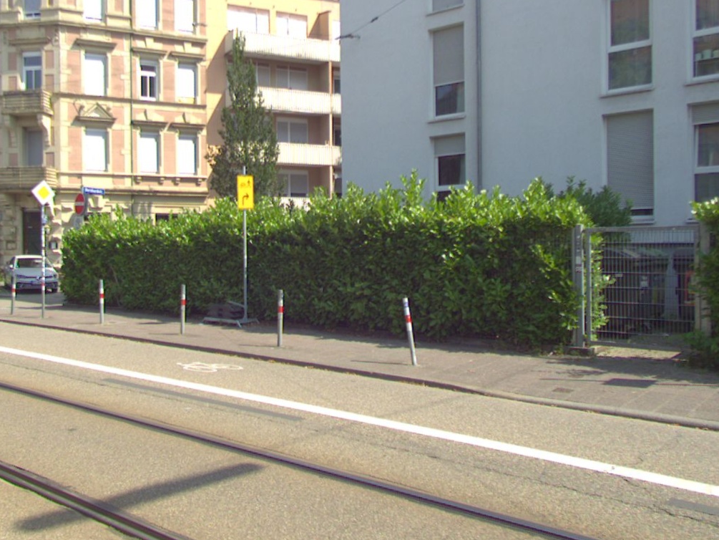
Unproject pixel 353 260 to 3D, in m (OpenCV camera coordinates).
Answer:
(-0.13, -0.16, 12.66)

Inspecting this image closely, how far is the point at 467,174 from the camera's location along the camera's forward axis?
1784cm

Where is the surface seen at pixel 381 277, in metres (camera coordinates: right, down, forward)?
(0.35, 0.12, 12.37)

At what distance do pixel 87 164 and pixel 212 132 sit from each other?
262 inches

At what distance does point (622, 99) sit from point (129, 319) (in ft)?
39.2

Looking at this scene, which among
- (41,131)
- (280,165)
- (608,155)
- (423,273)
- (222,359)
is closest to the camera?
(222,359)

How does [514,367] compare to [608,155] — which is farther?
[608,155]

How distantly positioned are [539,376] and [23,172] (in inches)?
1189

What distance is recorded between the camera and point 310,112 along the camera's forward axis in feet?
125

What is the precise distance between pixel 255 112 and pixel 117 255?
1639 centimetres

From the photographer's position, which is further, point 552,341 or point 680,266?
point 680,266

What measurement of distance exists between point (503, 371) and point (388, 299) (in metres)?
2.74

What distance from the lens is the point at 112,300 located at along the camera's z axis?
16.8 metres

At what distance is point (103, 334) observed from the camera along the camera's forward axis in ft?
45.6

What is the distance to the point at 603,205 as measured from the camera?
1348 centimetres

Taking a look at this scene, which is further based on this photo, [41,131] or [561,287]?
[41,131]

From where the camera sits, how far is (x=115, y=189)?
33.6 meters

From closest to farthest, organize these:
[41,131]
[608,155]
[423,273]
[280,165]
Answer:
[423,273], [608,155], [41,131], [280,165]

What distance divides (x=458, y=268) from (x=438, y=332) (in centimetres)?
107

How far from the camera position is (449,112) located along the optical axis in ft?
59.5

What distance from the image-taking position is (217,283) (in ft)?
47.8

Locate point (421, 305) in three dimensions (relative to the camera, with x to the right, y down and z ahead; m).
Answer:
(0.97, 0.55, 11.72)

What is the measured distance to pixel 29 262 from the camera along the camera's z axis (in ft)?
92.3
